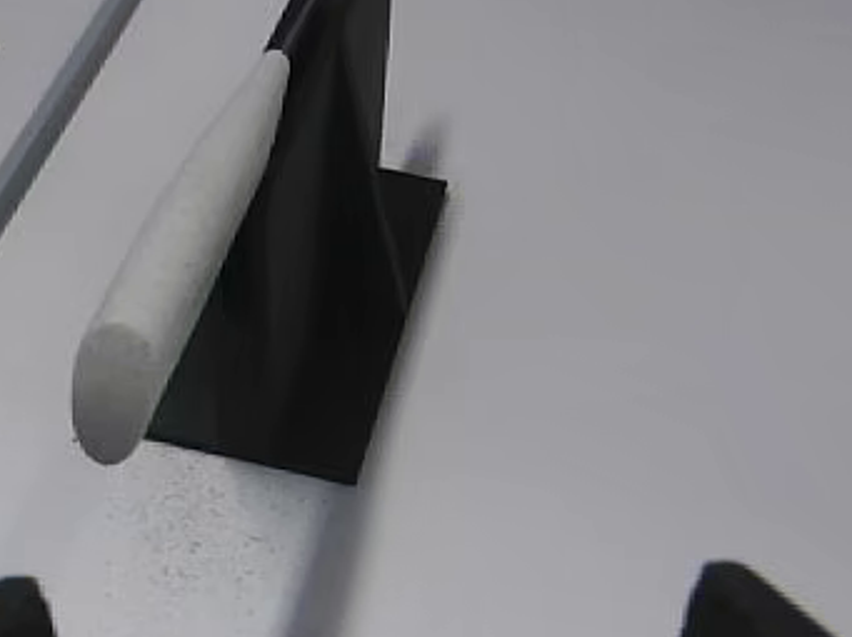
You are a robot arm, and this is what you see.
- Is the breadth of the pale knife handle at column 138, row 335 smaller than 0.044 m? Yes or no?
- yes
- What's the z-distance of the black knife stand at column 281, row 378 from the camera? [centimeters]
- 40.0 cm
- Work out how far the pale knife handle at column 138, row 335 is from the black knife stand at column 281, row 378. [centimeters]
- 14.8 cm
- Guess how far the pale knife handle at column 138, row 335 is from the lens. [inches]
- 10.0 in
